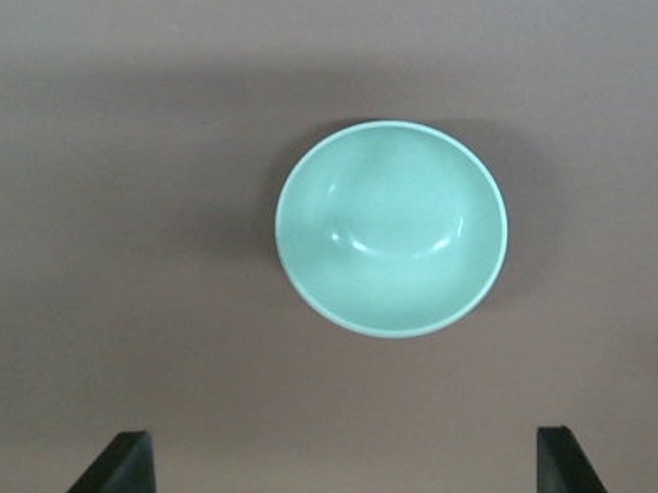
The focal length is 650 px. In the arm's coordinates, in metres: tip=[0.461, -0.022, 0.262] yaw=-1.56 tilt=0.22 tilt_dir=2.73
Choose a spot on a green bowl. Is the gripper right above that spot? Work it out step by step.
Green bowl: at (391, 230)
Spot straight below the gripper: (406, 166)
Error right in the picture ~ -0.009 m
Error up in the picture ~ -0.043 m
Picture right, in the arm's axes = (cos(yaw), sin(yaw)) = (cos(-1.56), sin(-1.56)) = (0.011, -1.000)
Picture up, in the arm's axes = (-sin(yaw), cos(yaw)) = (1.000, 0.011)
Move = error right * picture right + error up * picture up = -0.009 * (0.011, -1.000) + (-0.043) * (1.000, 0.011) = (-0.043, 0.009) m
Goal = tip + move = (0.461, -0.022) + (-0.043, 0.009) = (0.418, -0.013) m
Distance to move = sqrt((-0.043)**2 + 0.009**2) = 0.044 m
Lined up (within 0.02 m)? 0.044 >= 0.02, so no
